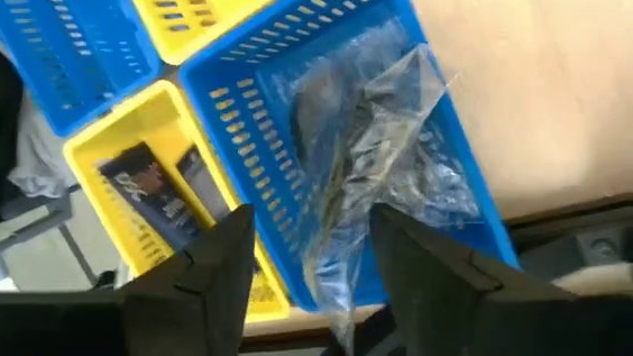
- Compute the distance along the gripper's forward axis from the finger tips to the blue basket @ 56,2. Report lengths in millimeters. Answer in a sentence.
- The forward distance from the fingertips along the gripper's pointing direction to the blue basket @ 56,2 is 198 millimeters.
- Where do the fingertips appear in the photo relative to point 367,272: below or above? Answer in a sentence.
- In the photo, the fingertips are above point 367,272.
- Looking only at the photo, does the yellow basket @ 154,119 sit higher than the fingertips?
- Yes.
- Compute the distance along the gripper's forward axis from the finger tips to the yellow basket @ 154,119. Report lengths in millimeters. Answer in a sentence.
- The forward distance from the fingertips along the gripper's pointing direction to the yellow basket @ 154,119 is 146 millimeters.
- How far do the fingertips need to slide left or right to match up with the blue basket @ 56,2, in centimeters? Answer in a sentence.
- In the left-right direction, the blue basket @ 56,2 is displaced from the claw by 17.6 centimeters left.
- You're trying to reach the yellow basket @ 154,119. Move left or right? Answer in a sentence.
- Relative to the gripper, the yellow basket @ 154,119 is on the left.
